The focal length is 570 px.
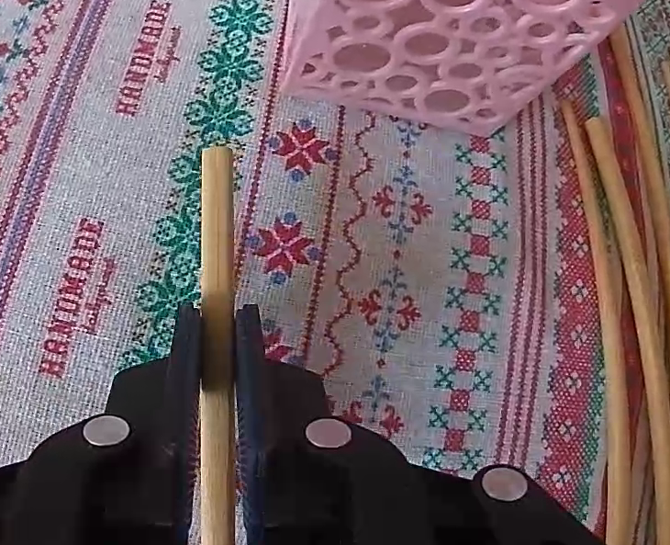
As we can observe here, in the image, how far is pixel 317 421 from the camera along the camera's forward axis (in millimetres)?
85

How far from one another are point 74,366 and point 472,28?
4.90 inches

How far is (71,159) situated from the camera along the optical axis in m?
0.13

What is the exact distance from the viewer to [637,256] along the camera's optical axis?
17.8cm

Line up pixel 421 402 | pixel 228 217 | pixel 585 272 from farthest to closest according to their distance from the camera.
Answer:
pixel 585 272
pixel 421 402
pixel 228 217

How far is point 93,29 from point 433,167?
0.360ft

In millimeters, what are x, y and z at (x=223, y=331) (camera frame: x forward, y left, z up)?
(118, 23, -13)

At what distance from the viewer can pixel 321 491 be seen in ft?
0.25

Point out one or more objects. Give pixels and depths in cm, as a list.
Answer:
- tablecloth [2, 98]: 13.0 cm

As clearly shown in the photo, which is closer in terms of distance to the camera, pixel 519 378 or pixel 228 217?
pixel 228 217

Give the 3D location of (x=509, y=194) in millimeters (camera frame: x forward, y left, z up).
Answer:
(173, -56, 23)

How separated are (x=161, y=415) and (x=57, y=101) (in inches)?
3.87

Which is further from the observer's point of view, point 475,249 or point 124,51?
point 475,249

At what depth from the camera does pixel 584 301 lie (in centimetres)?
17.6

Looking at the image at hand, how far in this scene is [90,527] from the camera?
63 millimetres

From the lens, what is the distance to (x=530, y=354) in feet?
0.54

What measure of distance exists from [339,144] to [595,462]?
0.433ft

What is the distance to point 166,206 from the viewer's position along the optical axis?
14.0 centimetres
